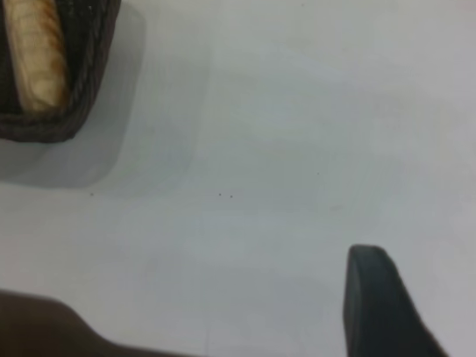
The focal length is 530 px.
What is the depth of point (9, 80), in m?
0.47
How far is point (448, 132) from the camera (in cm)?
48.2
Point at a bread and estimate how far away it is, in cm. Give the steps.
Position in the image: (35, 37)
Endpoints: (9, 41), (62, 32)
Size in pixels = sqrt((62 - 9)^2 + (41 - 32)^2) = 54 px
True size ≈ 4.0 cm
Depth = focal length * true size / size in pixels = 530 * 4.0 / 54 = 39.3 cm
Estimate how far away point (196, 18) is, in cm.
52.6
